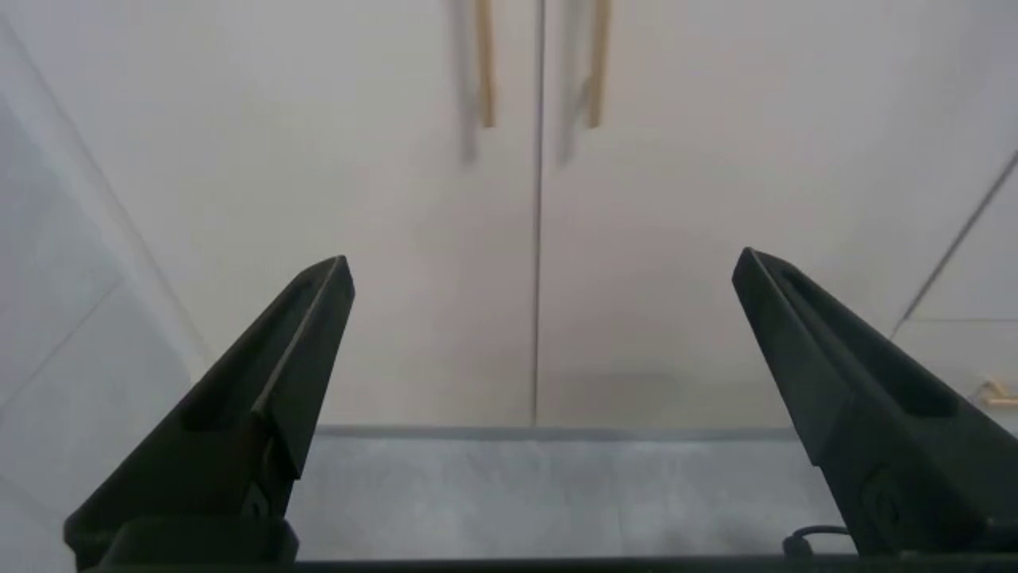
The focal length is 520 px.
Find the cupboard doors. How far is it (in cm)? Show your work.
Pixel: (718, 239)
Endpoints: (543, 214), (972, 214)
Span in the image = 972 − 543 = 429 px
Real span ≈ 40.8 cm
Depth = focal length × real span ÷ span in the image = 520 × 40.8 ÷ 429 = 49.5 cm
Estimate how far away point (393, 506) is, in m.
0.795
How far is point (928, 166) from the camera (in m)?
0.448
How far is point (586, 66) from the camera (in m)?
0.395
